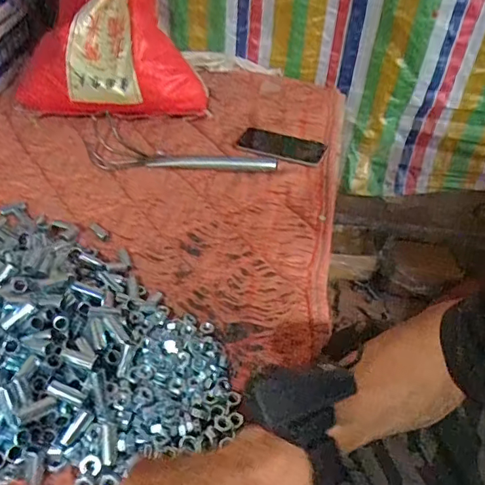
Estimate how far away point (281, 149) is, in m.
0.845
